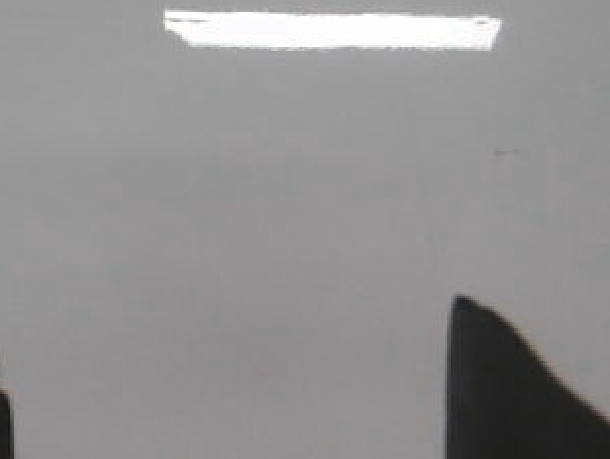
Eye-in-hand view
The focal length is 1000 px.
How distant is the spot at pixel column 286, row 92 from the spot at pixel column 84, row 276? I need it in mm. Roughly is fine. 107 millimetres
Depth to the spot at pixel column 286, row 92, please. I need it in mm. Roughly is fine. 385 millimetres
How far is the spot at pixel column 294, row 429 from where the picture was taken? I need it in mm. Roughly is fine. 407 millimetres
Tell me how far into the scene the spot at pixel column 417, row 184 sits, measured from the camera. I need it in mm. Roughly is fine. 394 millimetres
In this picture, how far from the camera is the spot at pixel column 557, row 247? I need it in mm. Roughly is fine. 400 millimetres
The spot at pixel column 29, row 370 is how far from the camera? I need it in mm. Roughly is fine. 397 millimetres
Distance of the spot at pixel column 417, row 184 relative to the spot at pixel column 29, row 370? I need it in mm. Roughly is fine. 169 millimetres
